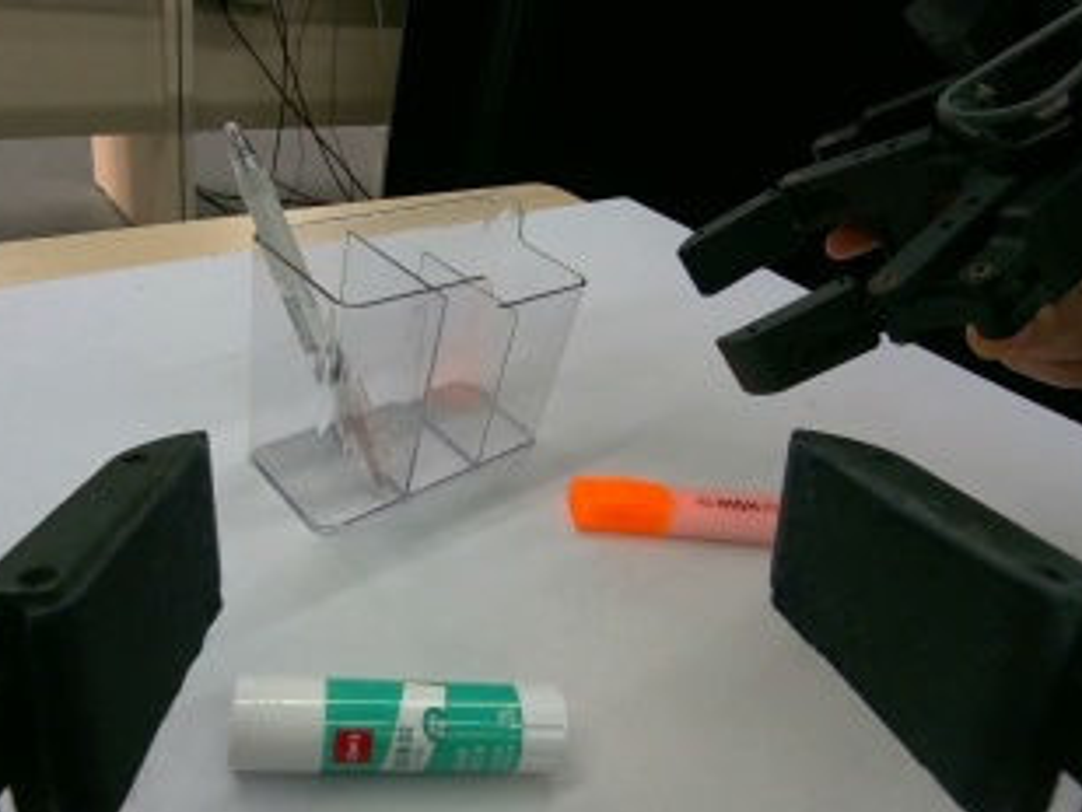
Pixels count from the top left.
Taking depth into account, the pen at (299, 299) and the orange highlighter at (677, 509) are 182mm apart.
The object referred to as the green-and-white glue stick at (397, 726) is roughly 94mm long.
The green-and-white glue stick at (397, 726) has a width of 26mm.
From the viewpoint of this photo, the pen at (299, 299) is 257mm away.
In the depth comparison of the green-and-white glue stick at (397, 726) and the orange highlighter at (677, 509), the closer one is the green-and-white glue stick.
